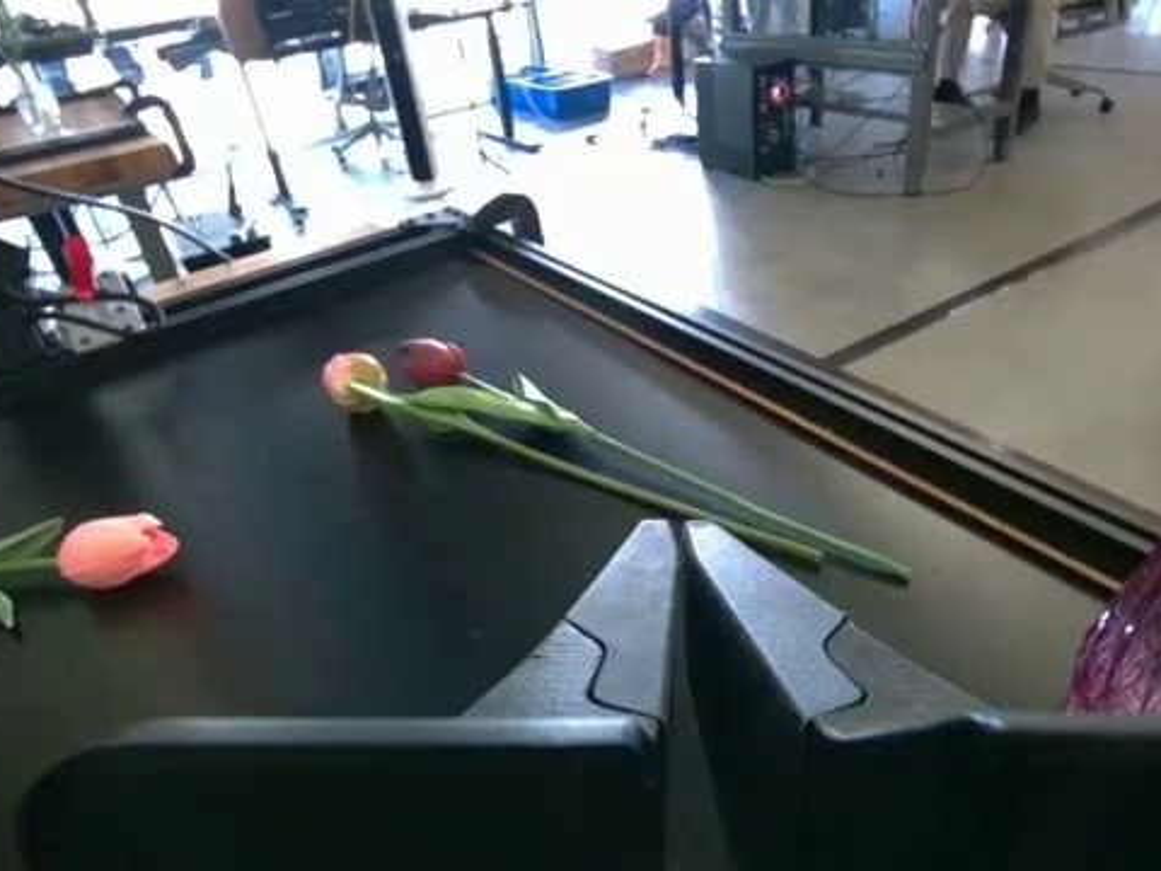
> What's the distance to the pink tulip at <114, 548> from the camera position? Reply in plain English.
The z-distance from the camera to the pink tulip at <114, 548> is 36.0 centimetres.
> Can I get the width of the pink tulip at <114, 548>? Reply in plain English.
The physical width of the pink tulip at <114, 548> comes out to 3.0 centimetres.
